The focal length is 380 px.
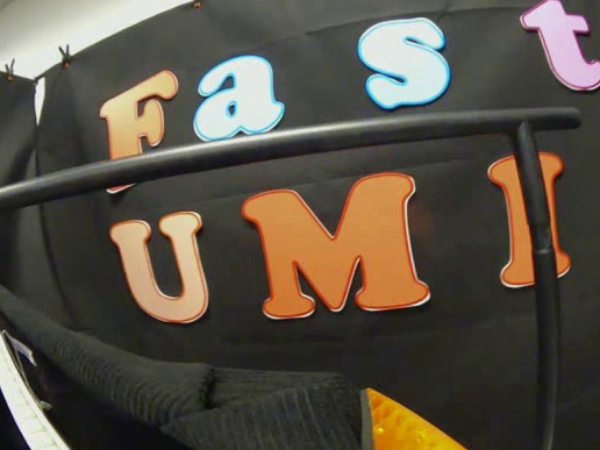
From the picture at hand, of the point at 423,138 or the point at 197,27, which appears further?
the point at 197,27

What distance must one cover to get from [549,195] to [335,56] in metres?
0.644

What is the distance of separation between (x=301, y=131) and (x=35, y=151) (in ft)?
4.466

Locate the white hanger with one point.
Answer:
(9, 370)

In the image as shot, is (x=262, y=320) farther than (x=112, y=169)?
Yes

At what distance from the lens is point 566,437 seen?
70.6cm

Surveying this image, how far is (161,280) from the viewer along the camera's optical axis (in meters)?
0.985

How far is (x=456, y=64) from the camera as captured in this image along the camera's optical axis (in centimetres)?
75.6

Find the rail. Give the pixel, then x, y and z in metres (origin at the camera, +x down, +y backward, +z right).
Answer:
(295, 142), at (-0.057, -0.223, -0.003)

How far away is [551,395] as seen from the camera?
0.776 ft

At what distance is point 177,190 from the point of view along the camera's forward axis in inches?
37.50

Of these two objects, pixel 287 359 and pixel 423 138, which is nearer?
pixel 423 138

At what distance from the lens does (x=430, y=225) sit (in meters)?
0.787

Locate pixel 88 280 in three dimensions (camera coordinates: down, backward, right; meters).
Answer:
(0.207, -1.066, -0.695)

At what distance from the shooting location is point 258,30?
90.7 cm

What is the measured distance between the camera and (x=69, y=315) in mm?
1067

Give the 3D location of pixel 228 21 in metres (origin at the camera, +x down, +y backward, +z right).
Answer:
(-0.678, -0.941, -0.232)

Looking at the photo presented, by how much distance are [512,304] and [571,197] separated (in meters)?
0.322

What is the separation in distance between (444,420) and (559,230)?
2.050ft
